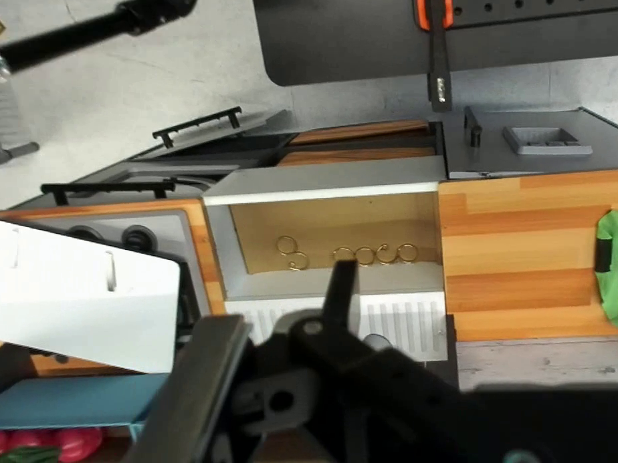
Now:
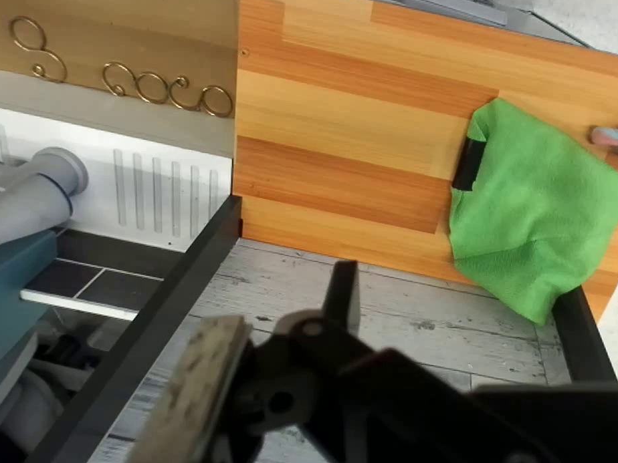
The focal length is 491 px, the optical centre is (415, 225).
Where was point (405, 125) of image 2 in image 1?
[554, 242]
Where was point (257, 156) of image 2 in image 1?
[460, 285]
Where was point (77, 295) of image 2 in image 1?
hidden
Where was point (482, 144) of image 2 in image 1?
[610, 240]
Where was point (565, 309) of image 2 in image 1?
out of view
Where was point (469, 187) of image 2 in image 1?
[608, 269]
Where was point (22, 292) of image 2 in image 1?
hidden
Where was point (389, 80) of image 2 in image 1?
[538, 218]
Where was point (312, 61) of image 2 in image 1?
[487, 219]
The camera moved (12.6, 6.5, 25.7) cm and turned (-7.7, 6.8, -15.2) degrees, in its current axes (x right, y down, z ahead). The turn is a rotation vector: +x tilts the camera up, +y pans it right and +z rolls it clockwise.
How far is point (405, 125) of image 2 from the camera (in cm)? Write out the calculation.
In image 1: (554, 242)
Lens distortion: small
Without the rotation = (554, 242) rotated by (7.7, -6.8, 15.2) degrees = (493, 204)
Parallax in x = 493 − 405 = 88 px
Pixels from centre = 493 − 415 = 78 px
Depth = (focal length × move right − pixels from centre × move ahead) ÷ parallax = (491 × 12.6 − 78 × 25.7) ÷ 88 = (6186.6 − 2004.6) ÷ 88 = 4182 ÷ 88 = 47.5 cm
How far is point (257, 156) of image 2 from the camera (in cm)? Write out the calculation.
In image 1: (460, 285)
Lens distortion: small
Without the rotation = (460, 285) rotated by (7.7, -6.8, 15.2) degrees = (394, 221)
Parallax in x = 394 − 257 = 137 px
Pixels from centre = 394 − 415 = -21 px
Depth = (focal length × move right − pixels from centre × move ahead) ÷ parallax = (491 × 12.6 − (-21) × 25.7) ÷ 137 = (6186.6 − (-539.7)) ÷ 137 = 6726.3 ÷ 137 = 49.1 cm
